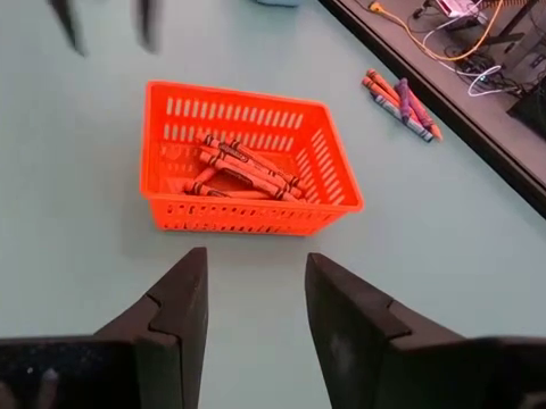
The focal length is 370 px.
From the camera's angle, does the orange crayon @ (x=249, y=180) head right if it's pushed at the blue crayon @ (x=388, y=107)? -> Yes
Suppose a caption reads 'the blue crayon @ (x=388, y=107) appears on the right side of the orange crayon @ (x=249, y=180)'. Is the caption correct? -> Yes
